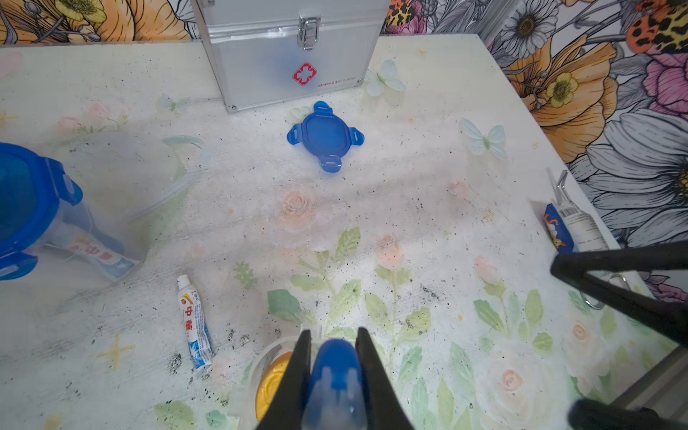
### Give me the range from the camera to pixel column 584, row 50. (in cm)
Pixel column 584, row 50 is at a depth of 49.6cm.

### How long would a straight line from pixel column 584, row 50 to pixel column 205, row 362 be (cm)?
Between pixel column 584, row 50 and pixel column 205, row 362, the distance is 82.9cm.

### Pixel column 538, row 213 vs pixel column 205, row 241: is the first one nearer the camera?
no

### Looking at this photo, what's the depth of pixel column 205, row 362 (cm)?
The depth of pixel column 205, row 362 is 24.8cm.

